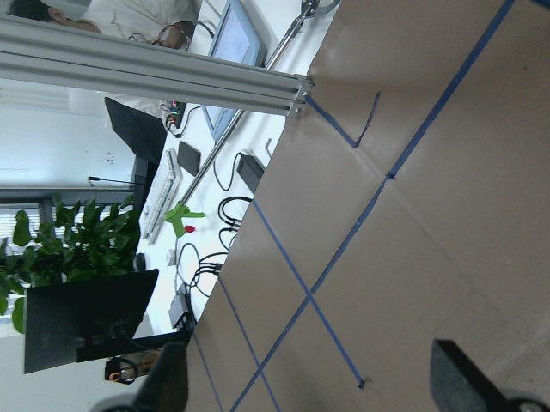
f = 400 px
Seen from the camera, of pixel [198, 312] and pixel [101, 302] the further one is pixel [198, 312].
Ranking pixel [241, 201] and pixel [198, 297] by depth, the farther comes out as pixel [198, 297].
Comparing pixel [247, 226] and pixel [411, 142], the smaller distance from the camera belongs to pixel [411, 142].
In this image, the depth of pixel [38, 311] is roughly 40.1 inches.
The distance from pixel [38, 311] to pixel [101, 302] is 6.0 inches.
